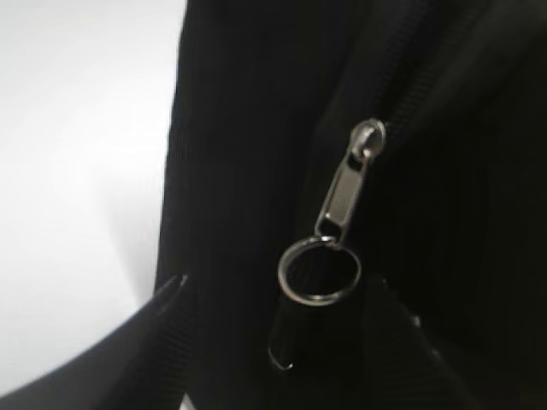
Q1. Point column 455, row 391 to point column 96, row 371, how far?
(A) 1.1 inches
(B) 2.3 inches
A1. (B) 2.3 inches

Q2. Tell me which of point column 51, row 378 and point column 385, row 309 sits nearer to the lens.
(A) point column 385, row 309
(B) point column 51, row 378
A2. (B) point column 51, row 378

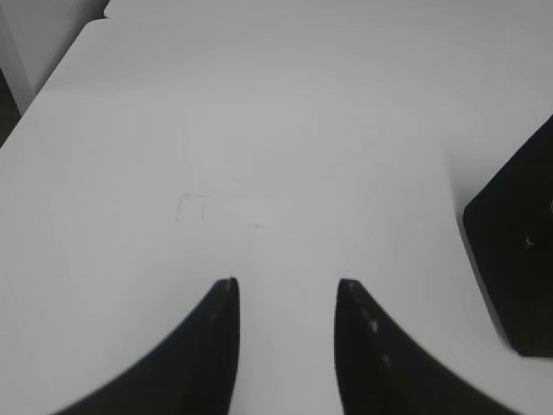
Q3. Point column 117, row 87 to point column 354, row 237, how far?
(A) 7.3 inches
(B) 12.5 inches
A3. (B) 12.5 inches

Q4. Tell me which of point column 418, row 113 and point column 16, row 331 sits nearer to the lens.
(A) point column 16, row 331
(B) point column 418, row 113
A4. (A) point column 16, row 331

